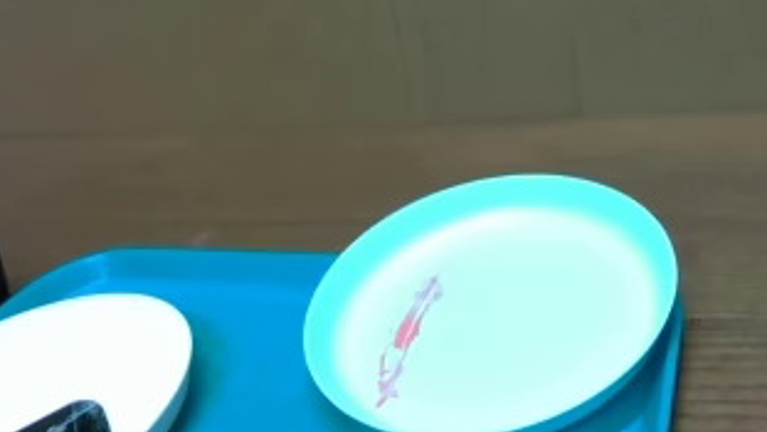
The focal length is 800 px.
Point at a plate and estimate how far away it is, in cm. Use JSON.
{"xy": [489, 309], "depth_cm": 41.2}
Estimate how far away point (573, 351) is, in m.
0.377
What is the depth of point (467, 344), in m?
0.394
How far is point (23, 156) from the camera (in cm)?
80.4
